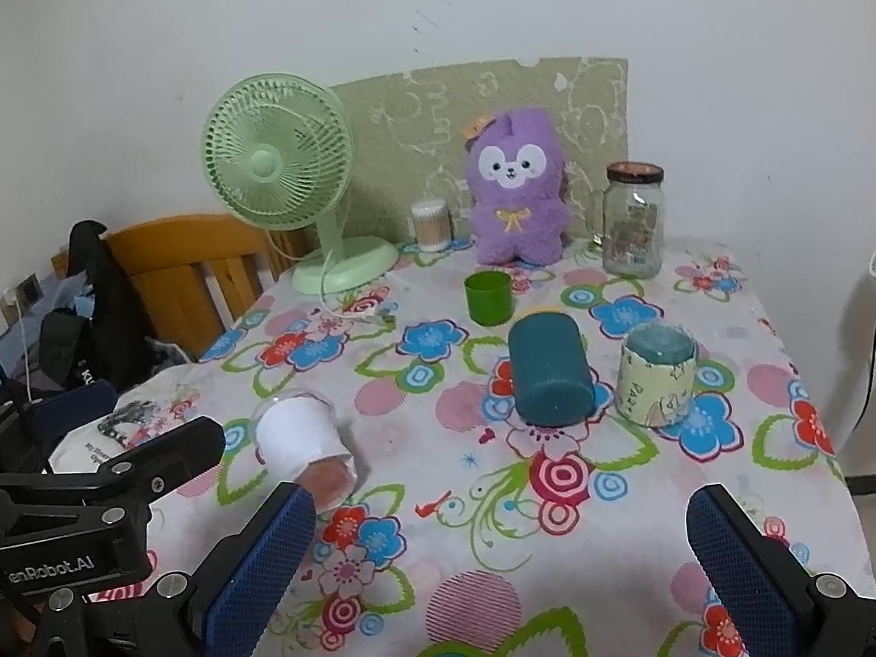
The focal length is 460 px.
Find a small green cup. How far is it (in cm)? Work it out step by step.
Location: (489, 290)
Edges: (466, 300), (512, 295)
Span in the image = √((512 - 466)² + (300 - 295)²) = 46 px
Actual span ≈ 5.0 cm
Depth = focal length × actual span / span in the image = 460 × 5.0 / 46 = 50.0 cm
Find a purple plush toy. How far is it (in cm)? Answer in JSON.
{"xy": [517, 162], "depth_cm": 56.5}
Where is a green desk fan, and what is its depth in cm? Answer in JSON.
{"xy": [275, 149], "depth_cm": 45.3}
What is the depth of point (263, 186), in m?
0.480
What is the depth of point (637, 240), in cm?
52.8
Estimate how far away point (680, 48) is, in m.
0.492
